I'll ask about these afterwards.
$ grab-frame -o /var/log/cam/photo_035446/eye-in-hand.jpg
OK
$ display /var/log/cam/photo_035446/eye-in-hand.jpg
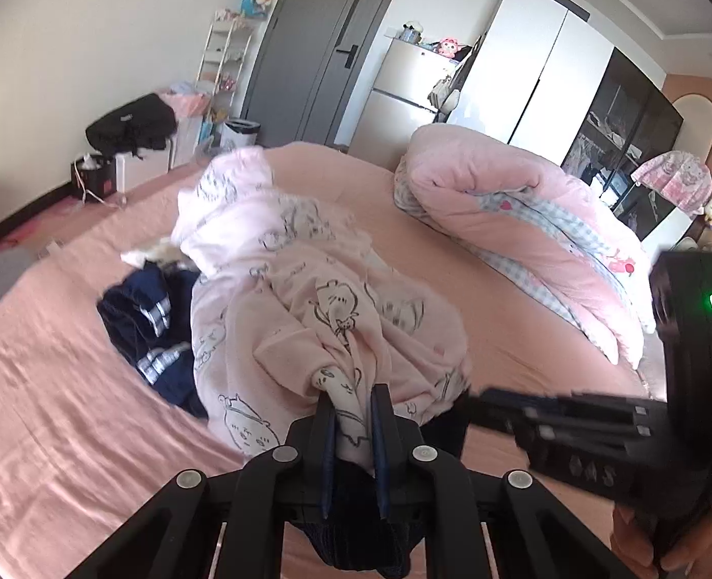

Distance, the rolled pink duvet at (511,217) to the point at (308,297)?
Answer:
652 millimetres
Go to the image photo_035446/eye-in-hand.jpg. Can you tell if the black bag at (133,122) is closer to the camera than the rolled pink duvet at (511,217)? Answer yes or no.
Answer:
no
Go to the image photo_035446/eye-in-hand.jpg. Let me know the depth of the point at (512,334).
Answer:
554 millimetres
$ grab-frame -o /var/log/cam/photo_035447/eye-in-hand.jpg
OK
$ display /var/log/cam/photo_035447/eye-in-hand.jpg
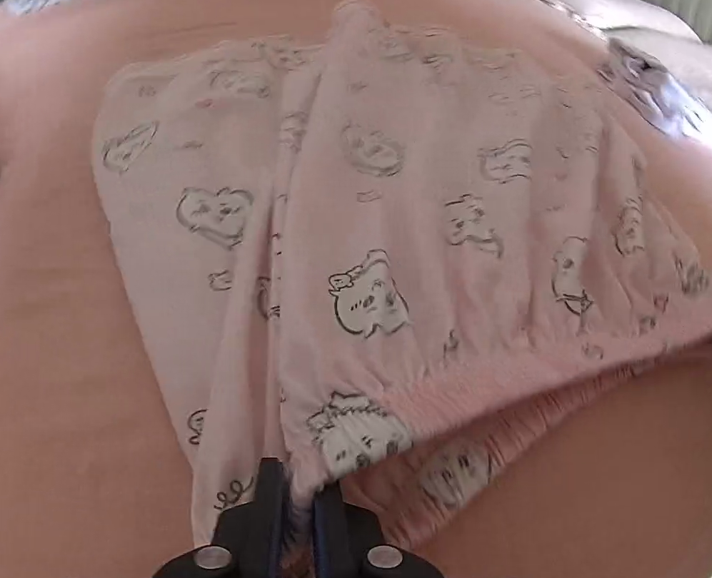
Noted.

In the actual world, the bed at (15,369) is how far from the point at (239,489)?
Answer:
107 millimetres
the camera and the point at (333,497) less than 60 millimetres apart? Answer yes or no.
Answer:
no
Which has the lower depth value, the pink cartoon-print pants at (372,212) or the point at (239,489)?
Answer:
the point at (239,489)
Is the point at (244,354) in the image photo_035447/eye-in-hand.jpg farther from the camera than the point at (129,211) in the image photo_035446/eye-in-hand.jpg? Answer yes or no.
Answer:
no
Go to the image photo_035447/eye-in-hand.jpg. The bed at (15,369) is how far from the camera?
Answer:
133 millimetres
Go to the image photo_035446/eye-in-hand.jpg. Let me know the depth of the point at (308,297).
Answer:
159 millimetres
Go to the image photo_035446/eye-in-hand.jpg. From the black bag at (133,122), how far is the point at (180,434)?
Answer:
1536 millimetres
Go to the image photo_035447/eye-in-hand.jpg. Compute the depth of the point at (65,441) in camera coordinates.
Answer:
120 millimetres
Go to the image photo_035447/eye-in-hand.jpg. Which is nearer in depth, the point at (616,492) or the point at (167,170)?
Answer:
the point at (616,492)
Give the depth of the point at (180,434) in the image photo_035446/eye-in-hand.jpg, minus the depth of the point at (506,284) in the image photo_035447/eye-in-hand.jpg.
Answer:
62 millimetres
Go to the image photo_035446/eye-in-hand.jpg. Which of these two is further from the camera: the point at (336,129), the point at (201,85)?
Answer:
the point at (336,129)
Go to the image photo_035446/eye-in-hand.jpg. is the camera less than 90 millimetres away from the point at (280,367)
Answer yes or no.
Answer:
no
